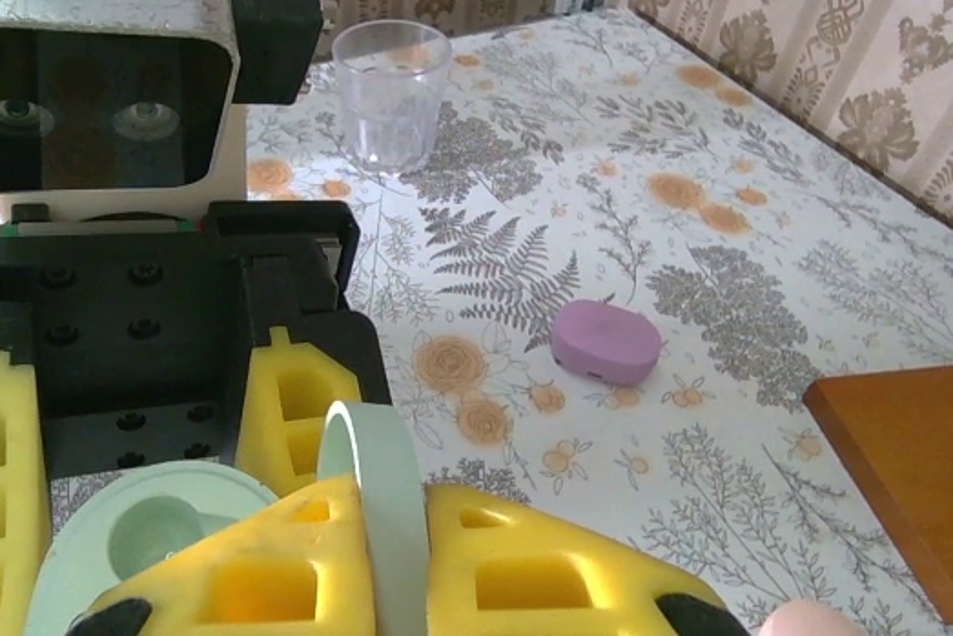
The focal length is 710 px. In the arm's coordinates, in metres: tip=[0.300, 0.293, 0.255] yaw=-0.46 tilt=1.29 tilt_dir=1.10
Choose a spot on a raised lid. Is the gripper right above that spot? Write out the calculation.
Raised lid: at (385, 492)
Going straight down, the gripper lands at: (402, 516)
Offset right in the image ≈ -0.003 m
Offset up in the image ≈ -0.005 m, ignoring height (the point only appears above the landing spot because of the viewpoint)
Image right, in the arm's axes = (cos(yaw), sin(yaw)) = (cos(-0.46), sin(-0.46)) = (0.896, -0.444)
Image up, in the arm's axes = (-sin(yaw), cos(yaw)) = (0.444, 0.896)
Move = offset right * image right + offset up * image up = -0.003 * (0.896, -0.444) + (-0.005) * (0.444, 0.896) = (-0.005, -0.003) m
Target = tip + move = (0.300, 0.293) + (-0.005, -0.003) = (0.295, 0.290) m
Distance to move = sqrt((-0.005)^2 + (-0.003)^2) = 0.006 m
Lined up (within 0.02 m)? 0.006 < 0.02, so yes
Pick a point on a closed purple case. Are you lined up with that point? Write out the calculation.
Closed purple case: at (607, 343)
Going straight down, the gripper lands at: (402, 516)
Offset right in the image ≈ 0.124 m
Offset up in the image ≈ 0.209 m
Image right, in the arm's axes = (cos(yaw), sin(yaw)) = (cos(-0.46), sin(-0.46)) = (0.896, -0.444)
Image up, in the arm's axes = (-sin(yaw), cos(yaw)) = (0.444, 0.896)
Move = offset right * image right + offset up * image up = 0.124 * (0.896, -0.444) + 0.209 * (0.444, 0.896) = (0.204, 0.132) m
Target = tip + move = (0.300, 0.293) + (0.204, 0.132) = (0.504, 0.425) m
Distance to move = sqrt(0.204^2 + 0.132^2) = 0.243 m
Lined up (within 0.02 m)? 0.243 >= 0.02, so no
